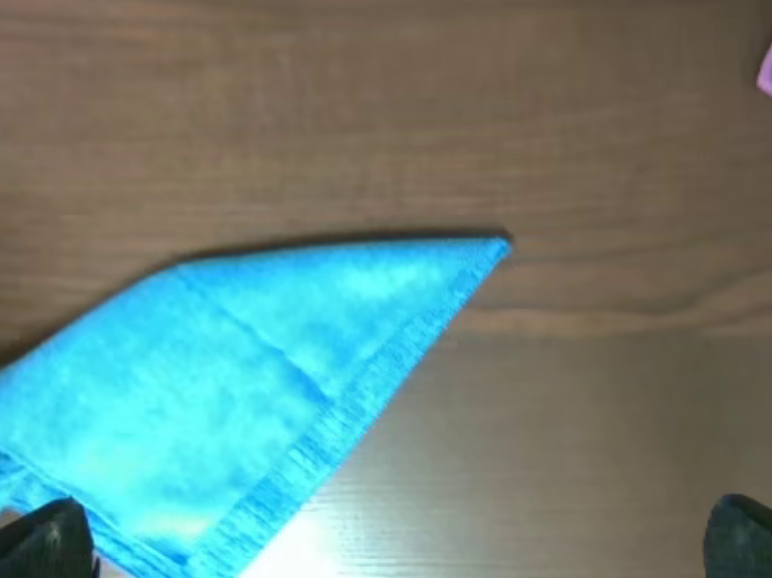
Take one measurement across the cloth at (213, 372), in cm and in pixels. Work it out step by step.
True size ≈ 16.6 cm
Edge pixels: (124, 290), (327, 476)
Apparent size = sqrt((327 - 124)^2 + (476 - 290)^2) = 275 px
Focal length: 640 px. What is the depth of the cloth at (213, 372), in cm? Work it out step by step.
Distance = focal length * true size / apparent size = 640 * 16.6 / 275 = 38.6 cm
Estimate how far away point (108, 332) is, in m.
0.376
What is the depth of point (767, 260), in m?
0.363
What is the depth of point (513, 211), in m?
0.370
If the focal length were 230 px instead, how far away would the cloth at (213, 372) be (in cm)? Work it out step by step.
Distance = focal length * true size / apparent size = 230 * 16.6 / 275 = 13.9 cm
